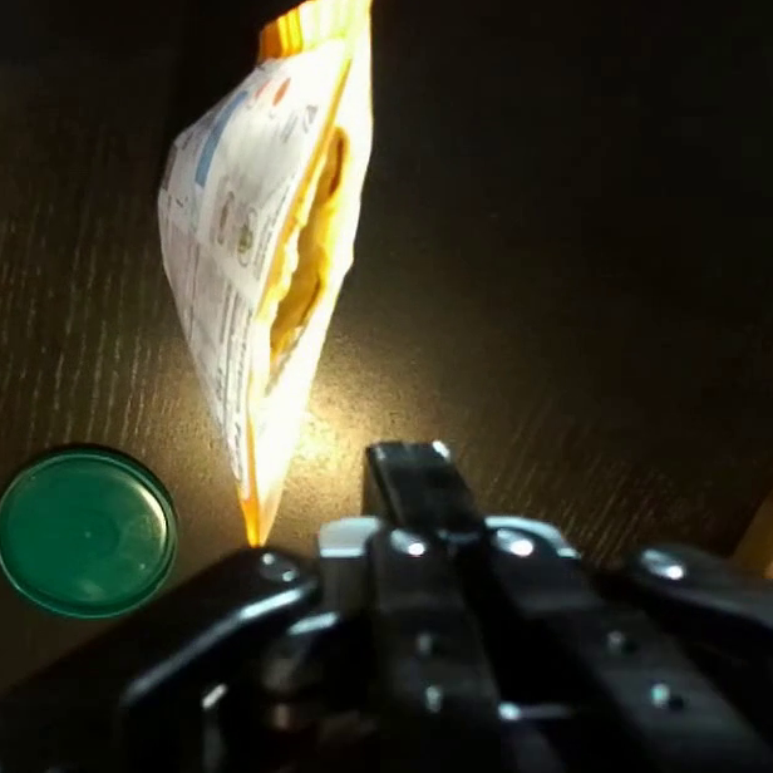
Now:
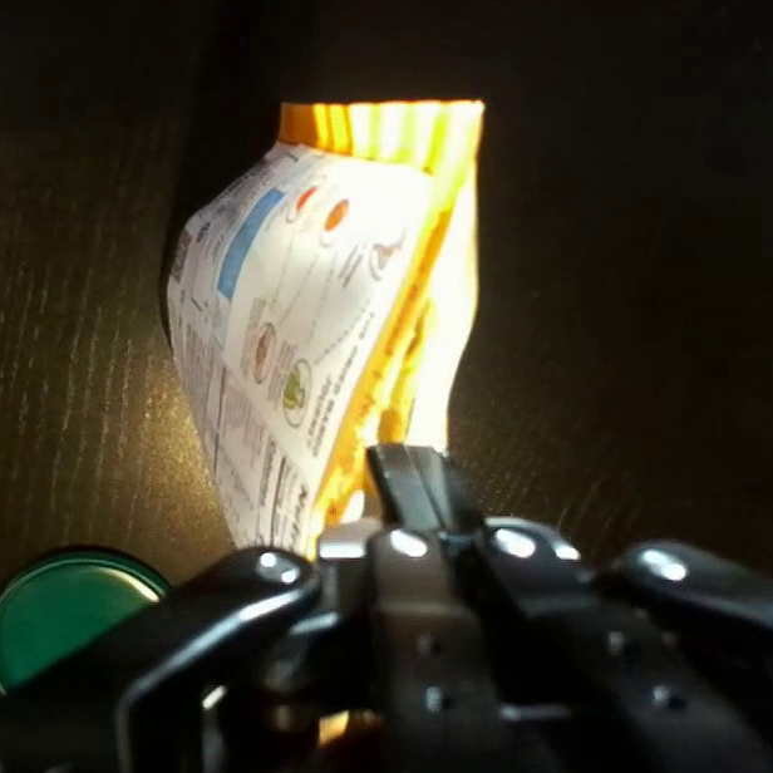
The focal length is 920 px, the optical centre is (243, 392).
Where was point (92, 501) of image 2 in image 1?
[91, 401]
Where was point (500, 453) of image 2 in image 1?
[460, 363]
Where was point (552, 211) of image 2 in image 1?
[509, 139]
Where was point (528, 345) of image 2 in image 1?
[488, 264]
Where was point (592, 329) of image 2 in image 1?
[547, 250]
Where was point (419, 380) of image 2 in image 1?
[335, 215]
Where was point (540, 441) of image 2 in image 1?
[499, 354]
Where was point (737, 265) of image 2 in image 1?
[680, 192]
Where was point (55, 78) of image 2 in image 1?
[63, 11]
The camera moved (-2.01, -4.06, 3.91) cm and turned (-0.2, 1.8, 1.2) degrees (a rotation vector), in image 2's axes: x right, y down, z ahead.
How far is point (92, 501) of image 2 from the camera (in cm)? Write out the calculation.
In image 1: (91, 401)
Lens distortion: small
Without the rotation = (91, 401) rotated by (0.2, -1.8, -1.2) degrees = (61, 401)
Disparity in y = 401 - 501 = -100 px
Pixels from centre = 401 - 392 = 9 px
Depth = (focal length * move down - pixels from centre * move ahead) / disparity = (920 * (-4.06) - 9 * 3.91) / (-100) = (-3735.2 - 35.19) / (-100) = -3770.39 / (-100) = 37.7 cm
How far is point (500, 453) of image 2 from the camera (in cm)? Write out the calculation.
In image 1: (460, 363)
Lens distortion: small
Without the rotation = (460, 363) rotated by (0.2, -1.8, -1.2) degrees = (429, 356)
Disparity in y = 356 - 453 = -97 px
Pixels from centre = 356 - 392 = -36 px
Depth = (focal length * move down - pixels from centre * move ahead) / disparity = (920 * (-4.06) - (-36) * 3.91) / (-97) = (-3735.2 - (-140.76)) / (-97) = -3594.44 / (-97) = 37.1 cm
